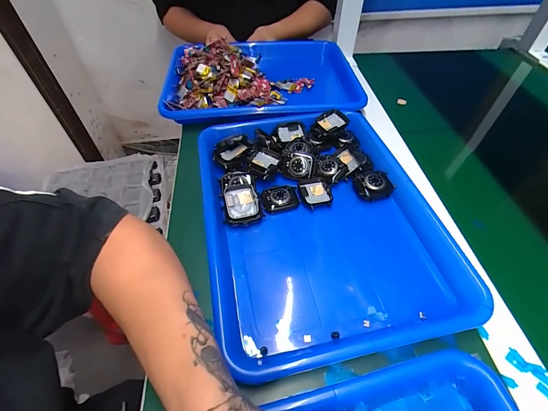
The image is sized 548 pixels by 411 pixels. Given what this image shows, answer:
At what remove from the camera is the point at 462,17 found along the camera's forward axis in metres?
1.095

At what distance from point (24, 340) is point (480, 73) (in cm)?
94.9

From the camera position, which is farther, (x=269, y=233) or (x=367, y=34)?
(x=367, y=34)

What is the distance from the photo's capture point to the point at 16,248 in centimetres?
23.0

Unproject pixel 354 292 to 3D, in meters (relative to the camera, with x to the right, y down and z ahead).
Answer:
(0.082, 0.088, 0.297)

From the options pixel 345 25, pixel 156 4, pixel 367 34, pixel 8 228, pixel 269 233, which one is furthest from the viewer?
pixel 367 34

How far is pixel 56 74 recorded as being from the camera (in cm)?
102.3

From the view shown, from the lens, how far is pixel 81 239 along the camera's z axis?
258mm

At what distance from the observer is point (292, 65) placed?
636mm

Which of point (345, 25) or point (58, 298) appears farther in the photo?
point (345, 25)

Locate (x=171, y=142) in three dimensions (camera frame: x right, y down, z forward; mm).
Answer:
(-510, -316, 1467)

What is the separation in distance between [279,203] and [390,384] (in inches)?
8.26

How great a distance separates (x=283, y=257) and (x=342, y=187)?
4.91 inches

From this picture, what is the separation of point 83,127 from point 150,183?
0.584m

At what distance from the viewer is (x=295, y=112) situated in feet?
1.474

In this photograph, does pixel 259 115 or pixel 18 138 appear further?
pixel 18 138

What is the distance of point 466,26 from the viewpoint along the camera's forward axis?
3.700 feet

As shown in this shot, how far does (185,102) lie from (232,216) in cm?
24.9

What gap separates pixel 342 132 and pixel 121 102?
1.327m

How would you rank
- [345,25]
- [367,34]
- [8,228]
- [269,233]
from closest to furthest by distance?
1. [8,228]
2. [269,233]
3. [345,25]
4. [367,34]

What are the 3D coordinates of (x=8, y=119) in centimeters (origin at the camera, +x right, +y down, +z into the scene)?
(-91.8, -29.8, 101.6)

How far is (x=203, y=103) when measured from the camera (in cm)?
47.7

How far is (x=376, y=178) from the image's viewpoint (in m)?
0.365
